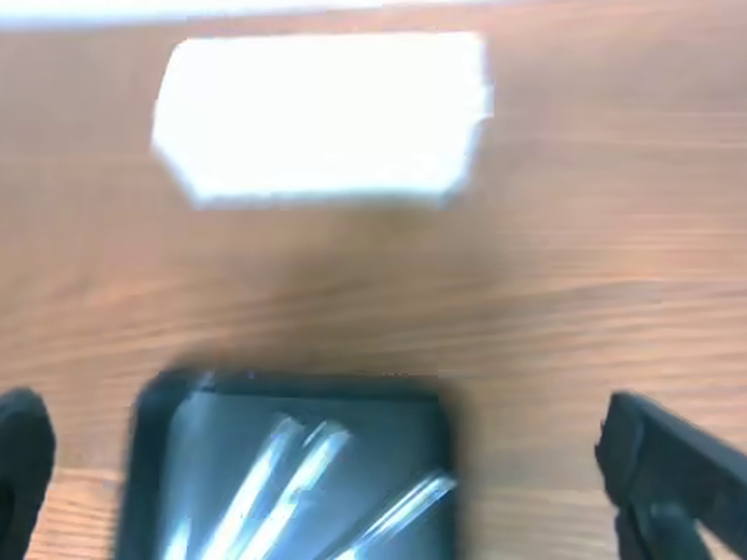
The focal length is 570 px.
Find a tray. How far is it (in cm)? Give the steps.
Location: (147, 457)
Endpoints: (128, 464), (456, 464)
Span in the image = 456 − 128 = 328 px
Actual span ≈ 19.9 cm
Depth = focal length × actual span ÷ span in the image = 570 × 19.9 ÷ 328 = 34.6 cm
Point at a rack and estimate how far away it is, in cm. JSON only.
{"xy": [318, 114], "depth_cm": 33.5}
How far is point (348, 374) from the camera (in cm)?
36.1
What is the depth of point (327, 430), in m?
0.35
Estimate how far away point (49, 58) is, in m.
0.50
